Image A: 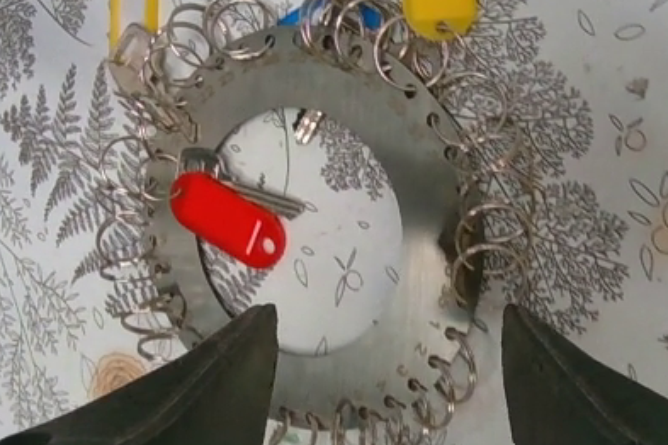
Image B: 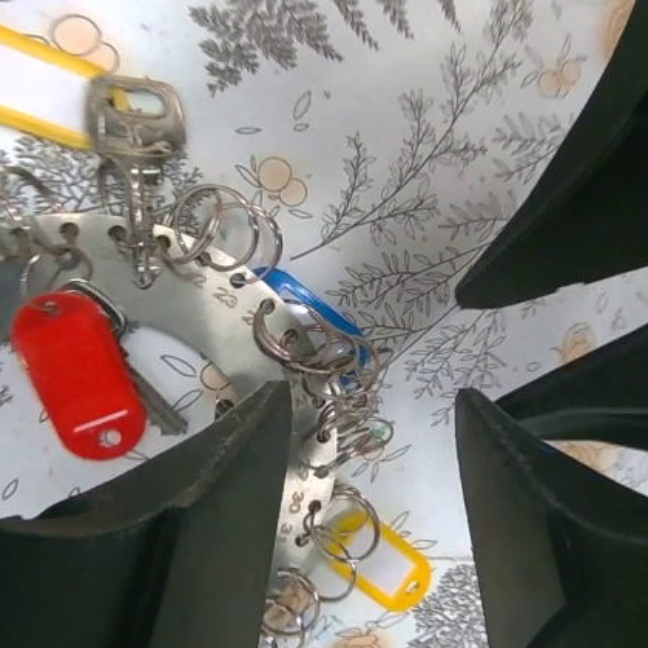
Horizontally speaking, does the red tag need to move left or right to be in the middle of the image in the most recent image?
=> right
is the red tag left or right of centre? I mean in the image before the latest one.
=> left
